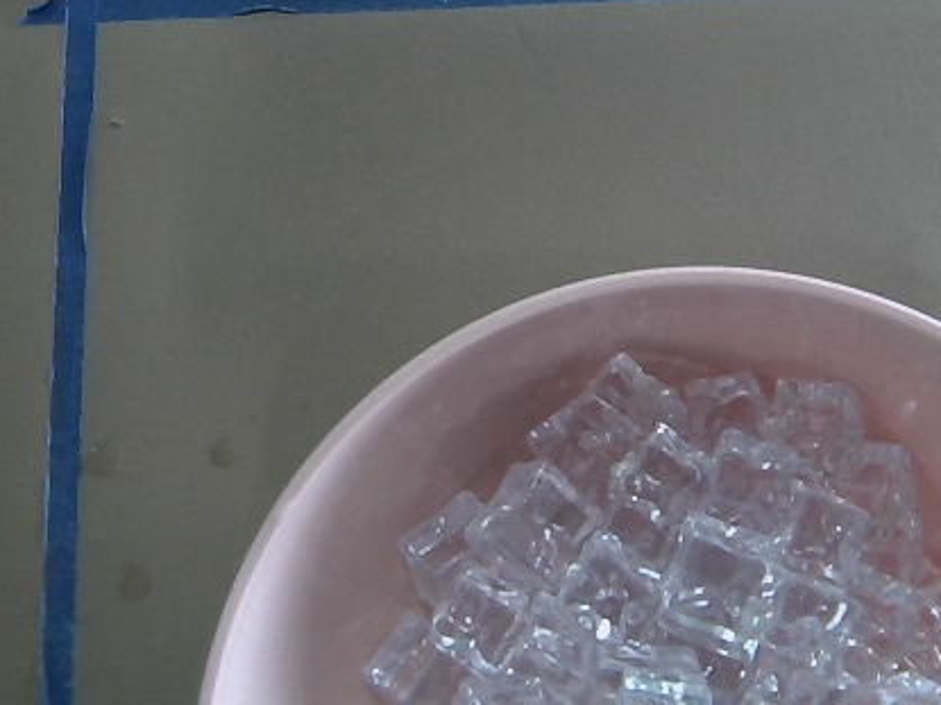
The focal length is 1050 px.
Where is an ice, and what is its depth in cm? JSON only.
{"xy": [434, 549], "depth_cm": 26.7}
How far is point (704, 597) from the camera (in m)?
0.25
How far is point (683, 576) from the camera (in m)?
0.25
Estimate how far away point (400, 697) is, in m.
0.26
